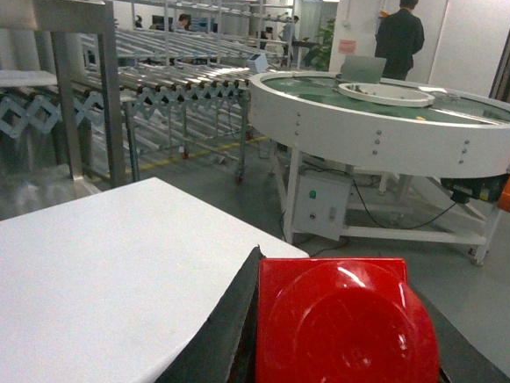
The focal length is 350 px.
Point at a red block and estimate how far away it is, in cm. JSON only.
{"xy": [347, 324], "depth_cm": 6.2}
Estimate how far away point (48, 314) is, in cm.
47.1
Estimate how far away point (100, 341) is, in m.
0.436
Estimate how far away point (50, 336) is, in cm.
43.8
